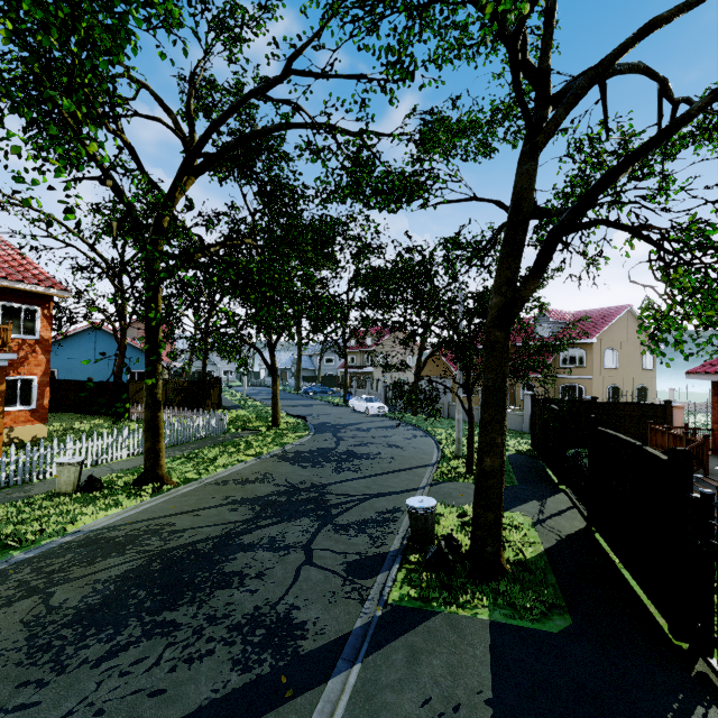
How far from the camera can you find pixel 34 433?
15562mm

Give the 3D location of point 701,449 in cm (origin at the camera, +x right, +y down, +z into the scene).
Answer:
(1007, 265, 1055)

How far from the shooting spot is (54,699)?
13.3ft

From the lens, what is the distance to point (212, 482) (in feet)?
38.1

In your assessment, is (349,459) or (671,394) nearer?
(349,459)

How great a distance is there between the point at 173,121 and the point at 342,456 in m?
13.4

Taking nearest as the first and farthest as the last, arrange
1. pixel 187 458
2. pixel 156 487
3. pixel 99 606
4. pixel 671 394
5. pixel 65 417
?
1. pixel 99 606
2. pixel 156 487
3. pixel 187 458
4. pixel 65 417
5. pixel 671 394

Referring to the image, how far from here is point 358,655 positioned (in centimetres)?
480

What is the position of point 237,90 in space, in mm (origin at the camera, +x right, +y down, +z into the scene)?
(-4074, -8993, 12016)

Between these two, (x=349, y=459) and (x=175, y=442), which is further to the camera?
(x=175, y=442)

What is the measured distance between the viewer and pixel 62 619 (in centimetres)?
529

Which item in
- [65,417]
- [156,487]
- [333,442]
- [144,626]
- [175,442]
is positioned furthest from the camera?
[65,417]

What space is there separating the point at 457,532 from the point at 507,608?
2.49 meters

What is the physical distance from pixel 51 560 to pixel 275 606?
471 centimetres

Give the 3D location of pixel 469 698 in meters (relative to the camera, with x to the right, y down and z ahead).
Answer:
(1.26, 3.88, 4.11)

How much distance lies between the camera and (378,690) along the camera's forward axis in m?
4.25

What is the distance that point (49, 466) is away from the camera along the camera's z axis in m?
12.1

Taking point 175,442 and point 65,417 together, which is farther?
point 65,417

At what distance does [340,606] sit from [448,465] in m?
9.23

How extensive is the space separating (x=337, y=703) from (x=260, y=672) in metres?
1.04

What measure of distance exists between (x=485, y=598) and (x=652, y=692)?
216 cm

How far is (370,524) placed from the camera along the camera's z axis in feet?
28.9

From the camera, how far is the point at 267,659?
4680 millimetres
